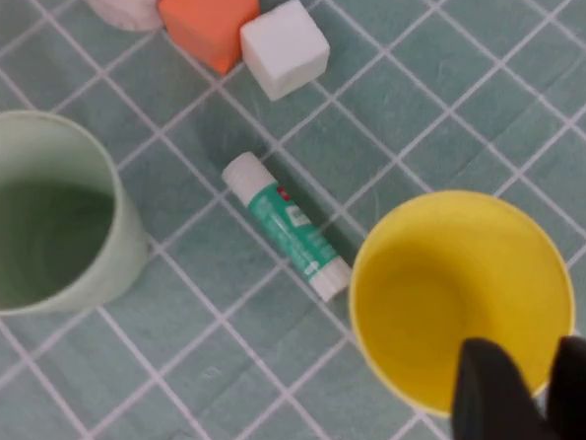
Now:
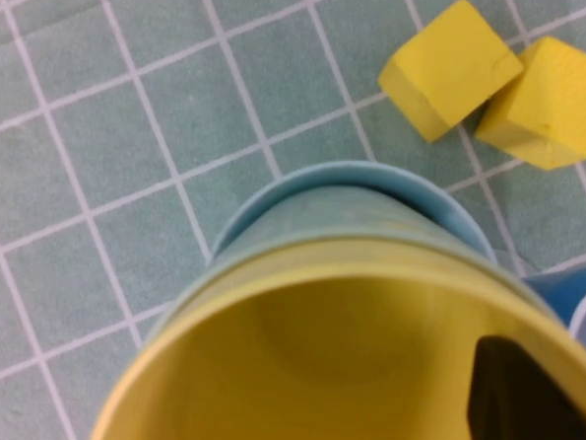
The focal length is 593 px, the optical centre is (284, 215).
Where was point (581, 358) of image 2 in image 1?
on the gripper
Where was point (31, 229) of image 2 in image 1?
out of view
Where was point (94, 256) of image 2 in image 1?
out of view
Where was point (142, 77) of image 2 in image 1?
out of view
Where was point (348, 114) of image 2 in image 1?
out of view
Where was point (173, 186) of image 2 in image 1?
out of view
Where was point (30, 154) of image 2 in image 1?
out of view
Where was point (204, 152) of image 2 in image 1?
out of view
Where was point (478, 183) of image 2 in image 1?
out of view
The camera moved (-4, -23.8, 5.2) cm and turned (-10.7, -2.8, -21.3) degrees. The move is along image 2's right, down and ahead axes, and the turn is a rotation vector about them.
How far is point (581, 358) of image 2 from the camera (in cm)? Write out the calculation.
In image 1: it moves with the camera, so can't triangulate
Depth ≈ 10.1 cm
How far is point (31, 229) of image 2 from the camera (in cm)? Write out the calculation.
In image 1: out of view, so can't triangulate
Depth ≈ 26.3 cm
